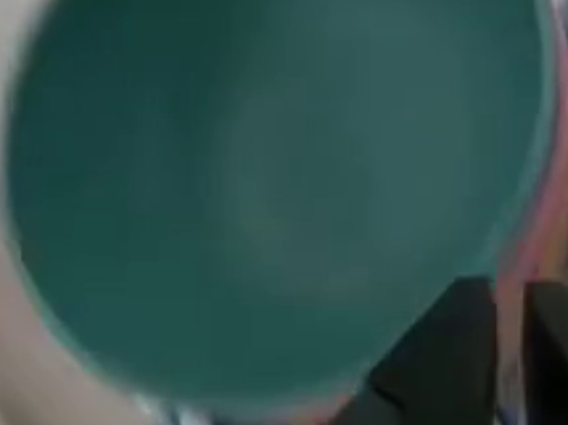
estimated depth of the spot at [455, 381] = 3 inches
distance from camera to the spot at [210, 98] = 10 inches
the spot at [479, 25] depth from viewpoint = 8 inches
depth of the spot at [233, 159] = 10 inches
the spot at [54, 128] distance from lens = 9 inches
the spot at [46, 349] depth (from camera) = 14 inches
